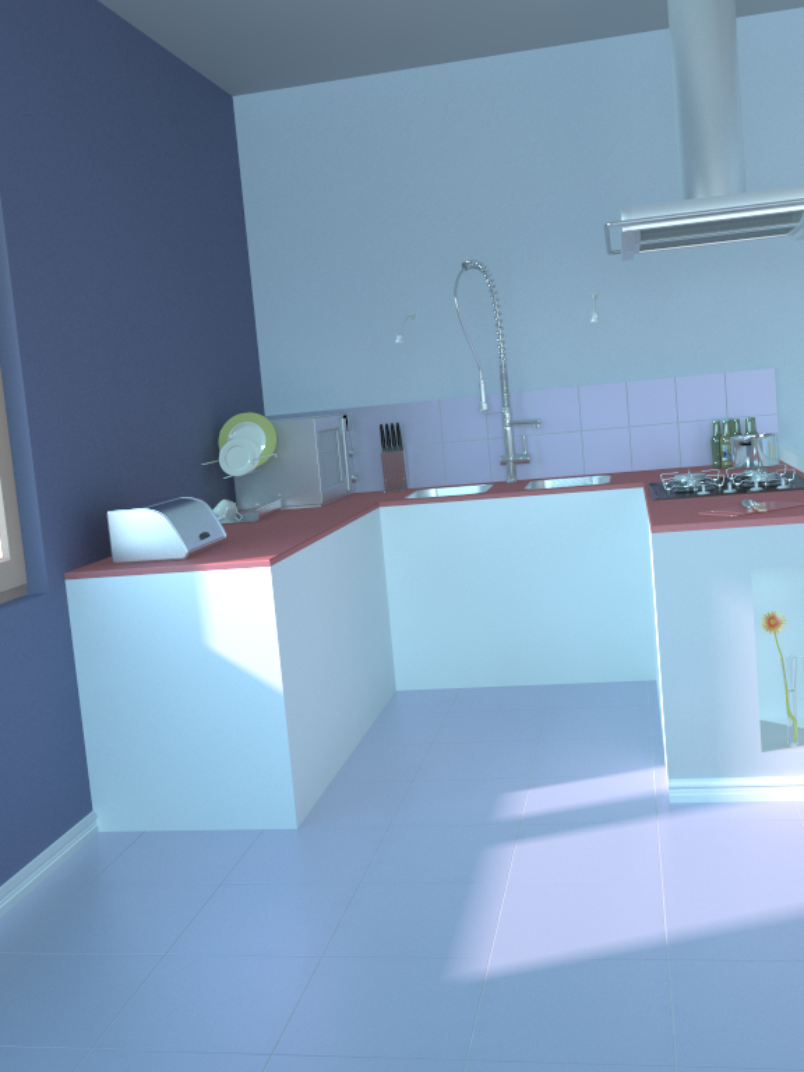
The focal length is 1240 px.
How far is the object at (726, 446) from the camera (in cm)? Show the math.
Endpoints: (727, 418), (727, 468)
True size ≈ 19.7 cm
Size in the image = 468 - 418 = 50 px
Depth = focal length * true size / size in the image = 1240 * 19.7 / 50 = 488.6 cm
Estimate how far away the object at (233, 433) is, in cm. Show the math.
Endpoints: (218, 439), (276, 439)
True size ≈ 22.6 cm
Size in the image = 276 - 218 = 58 px
Depth = focal length * true size / size in the image = 1240 * 22.6 / 58 = 483.2 cm
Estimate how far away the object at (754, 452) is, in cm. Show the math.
Endpoints: (730, 450), (778, 450)
True size ≈ 16.6 cm
Size in the image = 778 - 730 = 48 px
Depth = focal length * true size / size in the image = 1240 * 16.6 / 48 = 428.8 cm
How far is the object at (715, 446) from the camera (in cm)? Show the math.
Endpoints: (715, 419), (716, 468)
True size ≈ 19.4 cm
Size in the image = sqrt((716 - 715)^2 + (468 - 419)^2) = 49 px
Depth = focal length * true size / size in the image = 1240 * 19.4 / 49 = 490.9 cm
